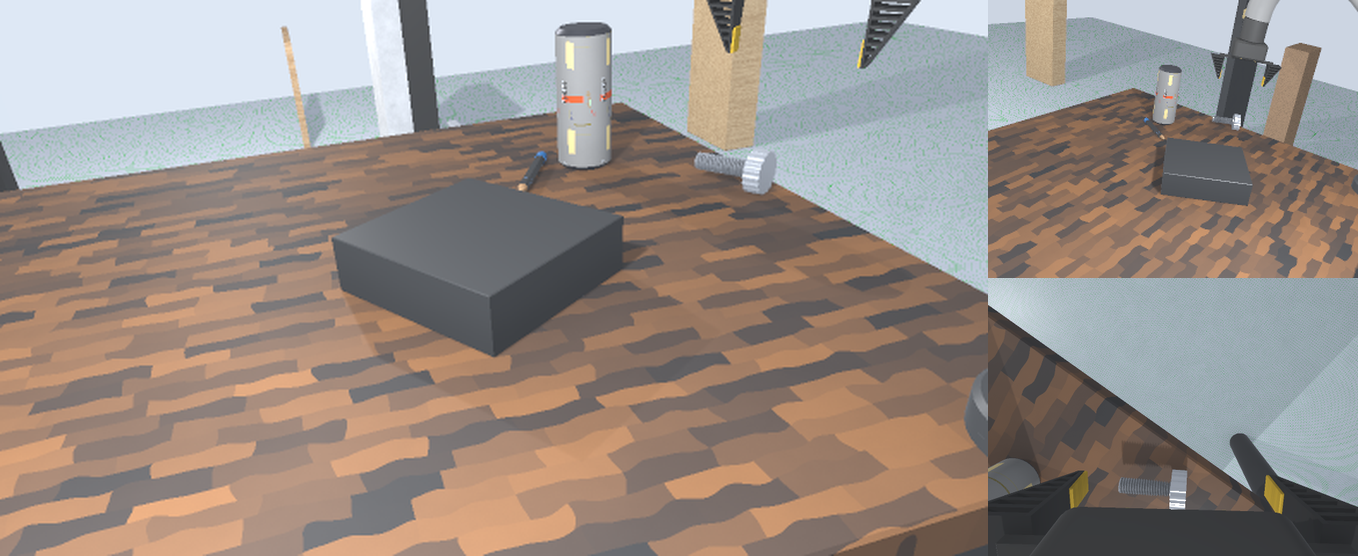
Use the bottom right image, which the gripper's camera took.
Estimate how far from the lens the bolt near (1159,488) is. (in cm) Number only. 24.1
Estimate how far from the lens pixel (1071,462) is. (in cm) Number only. 26.7
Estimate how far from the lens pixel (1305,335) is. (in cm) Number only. 102.2
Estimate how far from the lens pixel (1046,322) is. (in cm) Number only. 107.6
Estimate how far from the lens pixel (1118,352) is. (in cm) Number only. 108.4
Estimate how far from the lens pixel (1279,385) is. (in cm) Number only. 107.2
